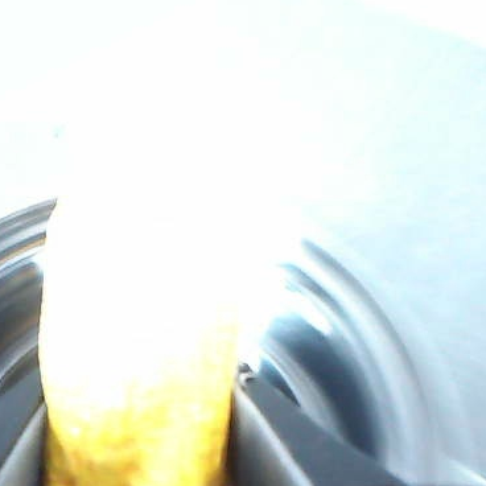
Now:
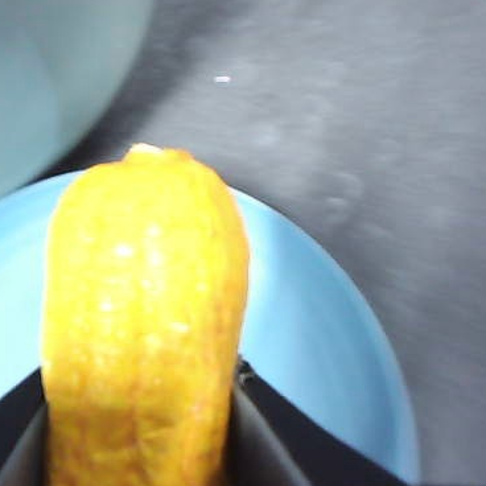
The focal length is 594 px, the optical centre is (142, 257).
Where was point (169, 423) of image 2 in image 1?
moved
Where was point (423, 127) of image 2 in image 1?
out of view
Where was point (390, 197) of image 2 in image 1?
out of view
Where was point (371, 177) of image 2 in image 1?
out of view
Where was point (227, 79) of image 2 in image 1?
out of view
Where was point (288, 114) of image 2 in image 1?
out of view
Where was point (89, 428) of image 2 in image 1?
moved
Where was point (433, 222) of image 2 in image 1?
out of view
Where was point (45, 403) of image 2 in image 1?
on the gripper
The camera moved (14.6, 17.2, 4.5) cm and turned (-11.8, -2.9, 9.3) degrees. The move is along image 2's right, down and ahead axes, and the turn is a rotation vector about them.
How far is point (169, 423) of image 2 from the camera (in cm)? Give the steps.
Match in image 1: it moved, so can't triangulate
Depth ≈ 9.7 cm
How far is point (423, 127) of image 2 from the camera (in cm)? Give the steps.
Match in image 1: out of view, so can't triangulate
Depth ≈ 25.7 cm
